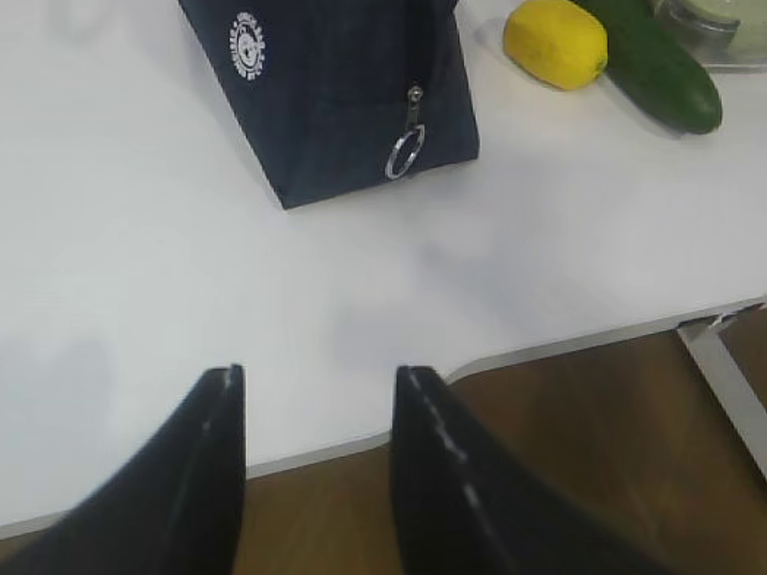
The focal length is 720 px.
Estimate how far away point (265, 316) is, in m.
0.35
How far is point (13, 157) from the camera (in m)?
0.40
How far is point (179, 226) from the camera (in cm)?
37.6
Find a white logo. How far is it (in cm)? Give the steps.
Pixel: (249, 47)
Edge pixels: (248, 13), (248, 79)
Span in pixels = 79 - 13 = 66 px
Actual span: about 3.4 cm
Distance from the camera = focal length * actual span / span in pixels = 720 * 3.4 / 66 = 37.1 cm
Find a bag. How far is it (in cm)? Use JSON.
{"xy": [316, 3], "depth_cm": 30.8}
